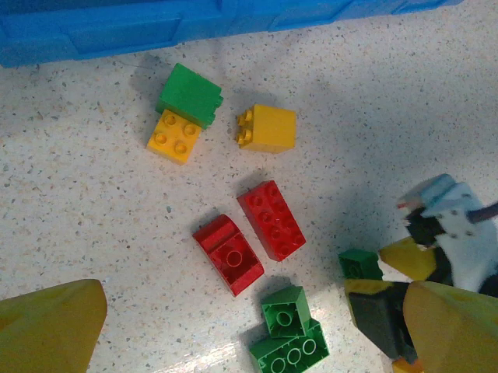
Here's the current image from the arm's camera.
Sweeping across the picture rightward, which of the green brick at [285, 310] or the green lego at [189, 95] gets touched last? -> the green brick
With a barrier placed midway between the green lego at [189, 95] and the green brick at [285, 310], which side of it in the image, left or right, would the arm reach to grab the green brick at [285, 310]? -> right
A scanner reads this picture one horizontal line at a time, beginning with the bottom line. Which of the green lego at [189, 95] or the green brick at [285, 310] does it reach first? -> the green brick
